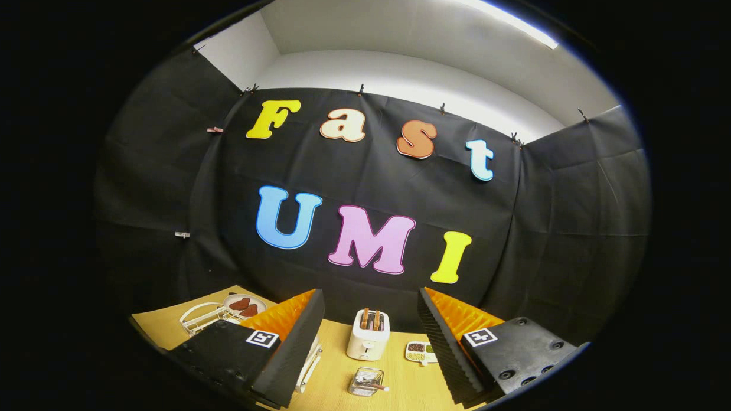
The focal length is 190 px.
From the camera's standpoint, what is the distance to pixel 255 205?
86.7cm

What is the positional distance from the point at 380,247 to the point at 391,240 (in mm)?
64

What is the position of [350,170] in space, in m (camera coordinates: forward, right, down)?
(0.893, -0.071, -0.186)

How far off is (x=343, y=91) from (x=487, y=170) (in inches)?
38.78

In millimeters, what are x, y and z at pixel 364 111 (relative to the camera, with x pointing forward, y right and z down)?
(950, -14, -590)

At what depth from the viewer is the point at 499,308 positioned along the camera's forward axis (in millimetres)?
705

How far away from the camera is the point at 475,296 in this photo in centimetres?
80.6

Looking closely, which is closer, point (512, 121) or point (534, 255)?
point (534, 255)

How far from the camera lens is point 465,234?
85.5 cm

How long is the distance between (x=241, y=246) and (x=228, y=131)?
2.742 ft

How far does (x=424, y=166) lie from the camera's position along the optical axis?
904mm

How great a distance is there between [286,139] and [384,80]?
2.663 ft

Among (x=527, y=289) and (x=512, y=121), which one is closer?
(x=527, y=289)

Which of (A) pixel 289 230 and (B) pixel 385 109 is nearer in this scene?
(A) pixel 289 230

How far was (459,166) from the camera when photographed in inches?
35.62

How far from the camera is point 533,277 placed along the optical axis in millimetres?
638

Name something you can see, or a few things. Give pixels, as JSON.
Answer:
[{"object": "table", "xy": [405, 394]}]

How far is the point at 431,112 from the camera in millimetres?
963
